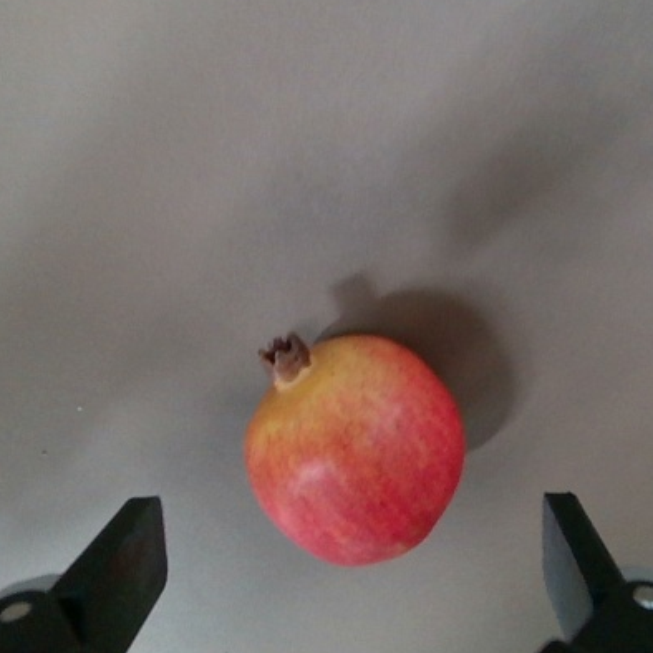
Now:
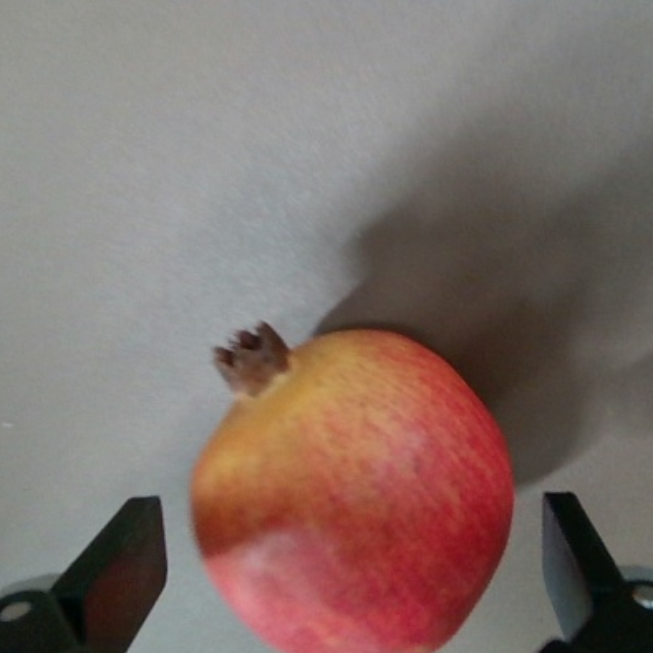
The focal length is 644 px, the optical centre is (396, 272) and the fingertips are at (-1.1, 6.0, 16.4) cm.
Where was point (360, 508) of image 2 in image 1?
[361, 452]
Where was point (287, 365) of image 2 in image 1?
[309, 361]
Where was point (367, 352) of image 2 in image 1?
[363, 352]
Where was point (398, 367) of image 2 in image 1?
[384, 361]
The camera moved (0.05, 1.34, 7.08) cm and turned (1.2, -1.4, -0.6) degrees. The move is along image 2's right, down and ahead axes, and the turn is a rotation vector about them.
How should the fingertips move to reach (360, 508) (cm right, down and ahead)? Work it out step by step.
Same point in image 1: (361, 452)
Lens distortion: small
Without the rotation = (361, 452) rotated by (-1.2, 1.4, 0.6) degrees = (375, 466)
Disparity in y = 466 − 508 = -42 px
Pixels from centre = 466 − 272 = 194 px
Depth = (focal length × move down − pixels from centre × move ahead) / disparity = (644 × 1.34 − 194 × 7.08) / (-42) = (862.96 − 1373.52) / (-42) = -510.56 / (-42) = 12.2 cm
Right of the camera = (x − centre x) × depth / focal length = (360 − 396) × 12.2 / 644 = -0.7 cm
Down from the camera = (y − centre y) × depth / focal length = (508 − 272) × 12.2 / 644 = 4.5 cm
Offset = (right, down, depth) − fingertips = (-0.7, 4.5, 12.2) − (-1.1, 6.0, 16.4) = (0.4, -1.5, -4.2) cm
If I closed now, would that point be between the fingertips? no
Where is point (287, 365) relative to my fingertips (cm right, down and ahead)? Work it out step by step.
Same point in image 1: (309, 361)
Lens distortion: small
Without the rotation = (309, 361) rotated by (-1.2, 1.4, 0.6) degrees = (324, 374)
Disparity in x = 324 − 287 = 37 px
Pixels from centre = 324 − 396 = -72 px
Depth = (focal length × move right − pixels from centre × move ahead) / disparity = (644 × 0.05 − (-72) × 7.08) / 37 = (32.2 − (-509.76)) / 37 = 541.96 / 37 = 14.6 cm
Right of the camera = (x − centre x) × depth / focal length = (287 − 396) × 14.6 / 644 = -2.5 cm
Down from the camera = (y − centre y) × depth / focal length = (365 − 272) × 14.6 / 644 = 2.1 cm
Offset = (right, down, depth) − fingertips = (-2.5, 2.1, 14.6) − (-1.1, 6.0, 16.4) = (-1.4, -3.9, -1.8) cm
If I closed now, would that point be between the fingertips? no
